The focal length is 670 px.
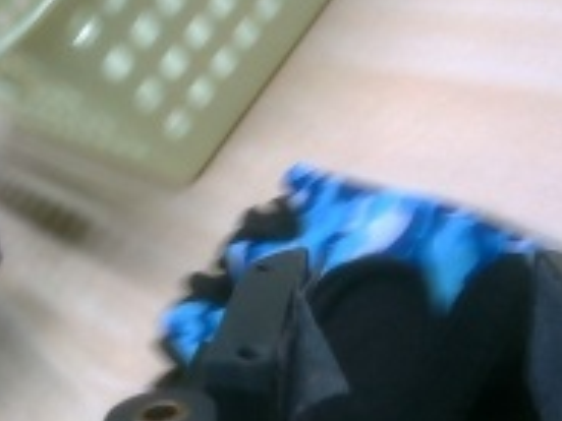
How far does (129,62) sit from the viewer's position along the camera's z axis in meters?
0.233

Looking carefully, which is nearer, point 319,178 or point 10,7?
point 319,178

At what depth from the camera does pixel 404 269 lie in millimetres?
157

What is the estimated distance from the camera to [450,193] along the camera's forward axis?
19.0cm

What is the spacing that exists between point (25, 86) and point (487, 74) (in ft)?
0.537

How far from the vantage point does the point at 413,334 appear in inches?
5.68

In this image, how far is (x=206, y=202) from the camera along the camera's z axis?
255 millimetres

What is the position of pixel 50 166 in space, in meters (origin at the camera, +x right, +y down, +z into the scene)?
(-0.112, -0.021, 0.346)

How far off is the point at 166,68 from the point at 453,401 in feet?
0.532

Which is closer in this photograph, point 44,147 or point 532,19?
point 532,19

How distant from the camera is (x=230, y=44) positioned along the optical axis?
0.257m

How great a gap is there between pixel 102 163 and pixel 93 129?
0.158 ft

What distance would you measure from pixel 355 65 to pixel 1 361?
182 mm

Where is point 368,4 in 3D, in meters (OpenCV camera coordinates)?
(0.035, -0.082, 0.268)

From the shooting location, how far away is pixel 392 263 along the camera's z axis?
6.32 inches

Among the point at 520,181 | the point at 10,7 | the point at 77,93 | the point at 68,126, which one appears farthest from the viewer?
the point at 10,7

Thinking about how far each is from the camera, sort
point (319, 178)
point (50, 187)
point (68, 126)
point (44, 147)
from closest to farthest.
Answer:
point (319, 178) → point (68, 126) → point (50, 187) → point (44, 147)

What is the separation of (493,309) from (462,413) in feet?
0.070

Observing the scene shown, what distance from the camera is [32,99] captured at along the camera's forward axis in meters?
0.279

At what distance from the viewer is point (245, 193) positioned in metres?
0.244

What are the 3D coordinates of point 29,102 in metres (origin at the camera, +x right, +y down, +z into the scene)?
(-0.101, -0.044, 0.287)
